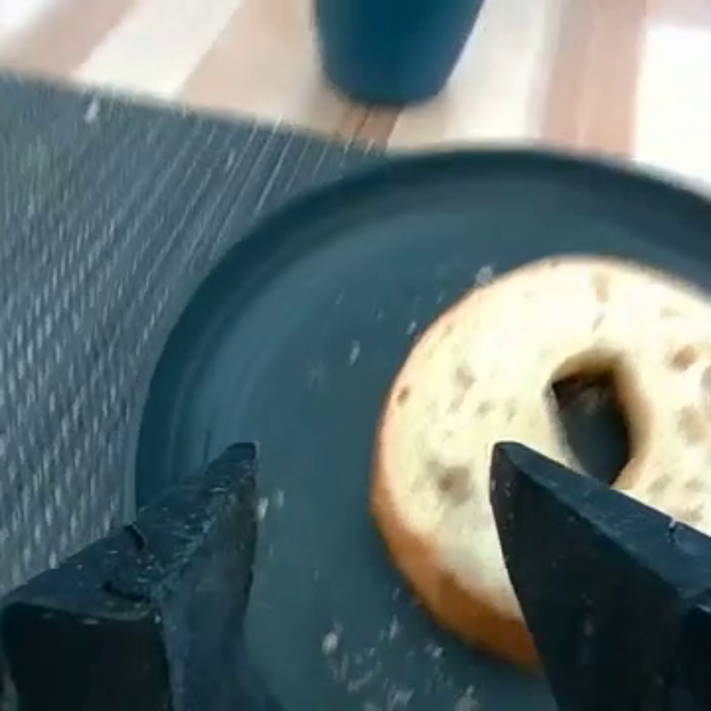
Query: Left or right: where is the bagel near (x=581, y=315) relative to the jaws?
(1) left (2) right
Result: (2)
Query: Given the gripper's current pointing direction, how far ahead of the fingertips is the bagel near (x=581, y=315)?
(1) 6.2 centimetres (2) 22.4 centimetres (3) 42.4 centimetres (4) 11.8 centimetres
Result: (1)
